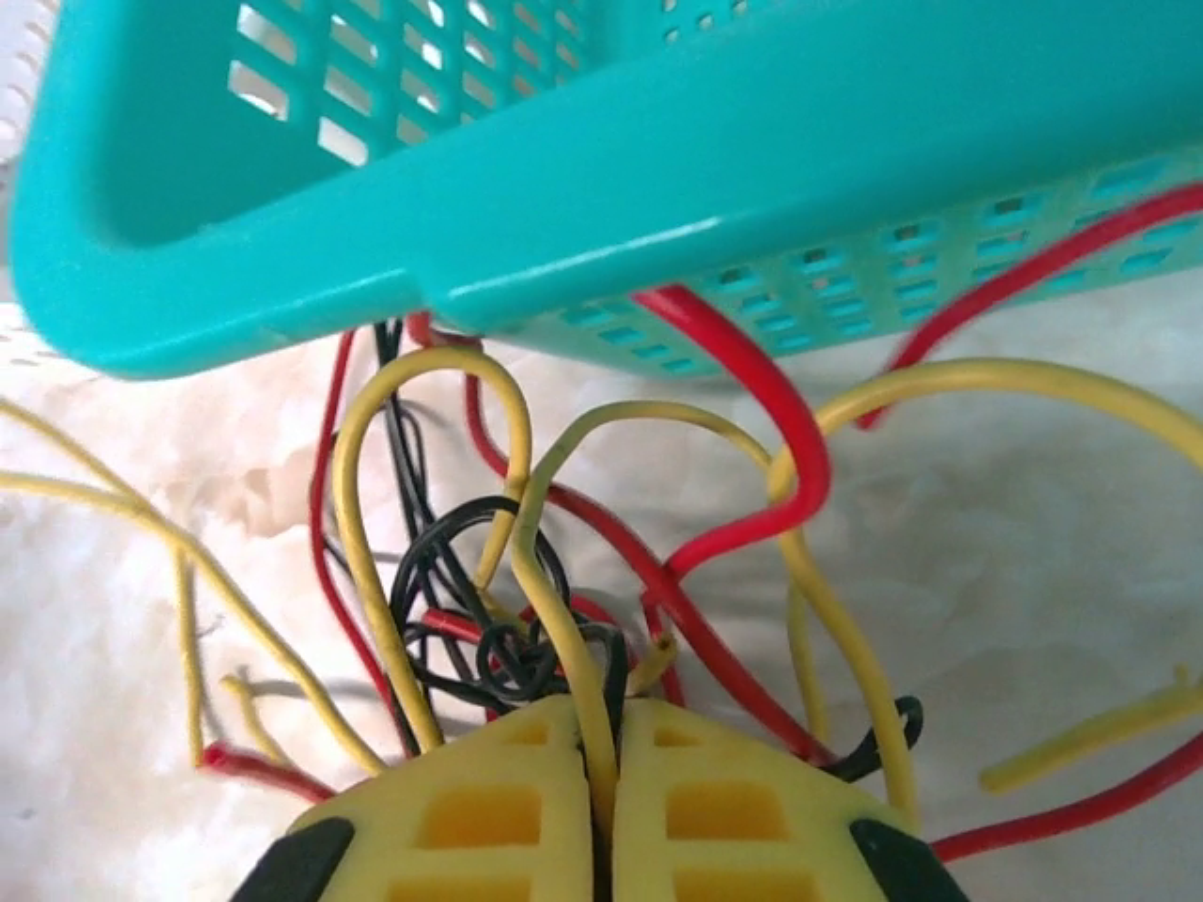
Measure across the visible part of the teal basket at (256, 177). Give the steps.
Physical size ≈ 12.8 cm
Opposite edges: (17, 188), (1162, 188)
Size in the image = 1162 - 17 = 1145 px
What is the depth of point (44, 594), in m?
0.243
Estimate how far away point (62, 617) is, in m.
0.235
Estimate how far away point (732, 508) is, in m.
0.147
